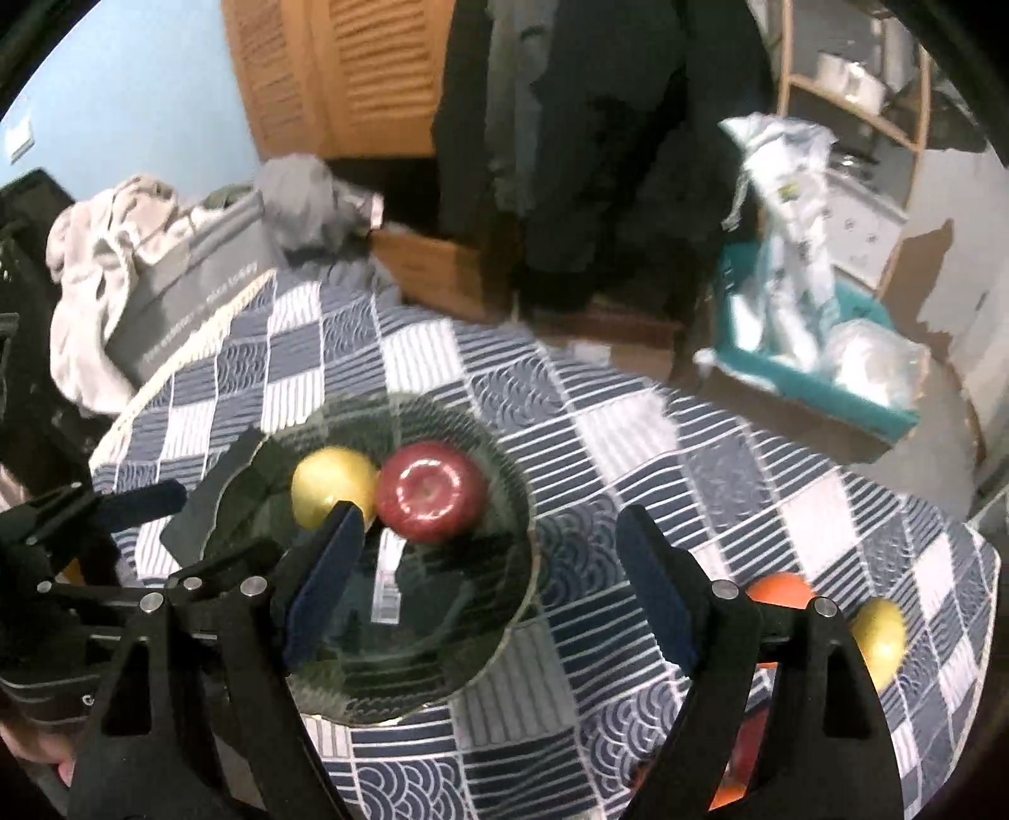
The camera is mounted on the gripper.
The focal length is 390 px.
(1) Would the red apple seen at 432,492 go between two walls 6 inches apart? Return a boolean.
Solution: True
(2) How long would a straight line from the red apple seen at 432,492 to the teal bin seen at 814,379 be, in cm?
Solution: 44.4 centimeters.
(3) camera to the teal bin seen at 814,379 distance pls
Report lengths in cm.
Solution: 34.1 centimeters.
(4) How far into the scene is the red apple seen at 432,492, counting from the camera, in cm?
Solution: 23.9 centimeters.
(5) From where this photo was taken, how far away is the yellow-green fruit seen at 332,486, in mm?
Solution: 244 millimeters.
